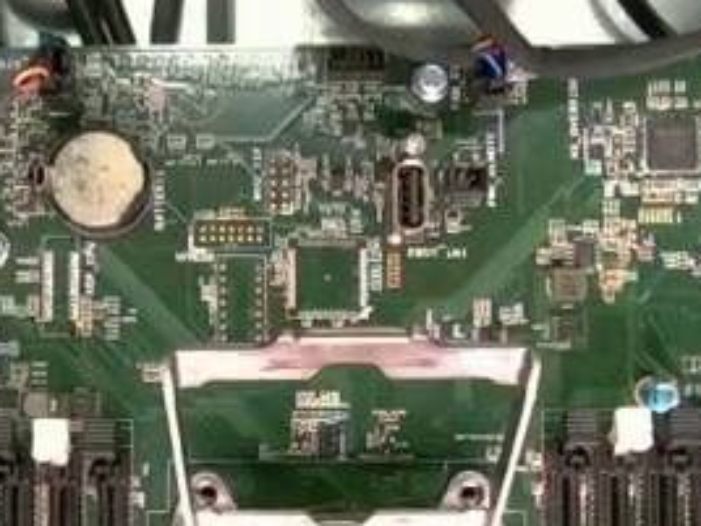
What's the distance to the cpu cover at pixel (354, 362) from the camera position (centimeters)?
21.8cm from the camera.
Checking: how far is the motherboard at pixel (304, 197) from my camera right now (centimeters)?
The depth is 22.4cm.
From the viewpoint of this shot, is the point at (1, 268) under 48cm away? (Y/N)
Y
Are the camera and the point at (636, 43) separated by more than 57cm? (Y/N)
N
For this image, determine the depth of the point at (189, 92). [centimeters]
Approximately 22.5cm.
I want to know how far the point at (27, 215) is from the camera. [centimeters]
The camera is 22.0cm from the point at (27, 215).
